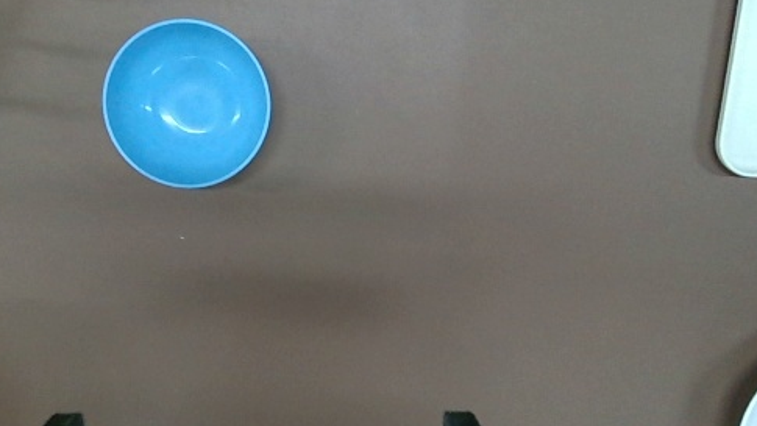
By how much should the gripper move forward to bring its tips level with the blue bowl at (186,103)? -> Around 14 in to go.
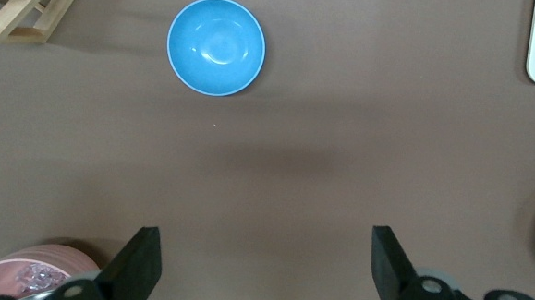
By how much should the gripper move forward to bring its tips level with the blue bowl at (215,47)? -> Around 15 in to go.
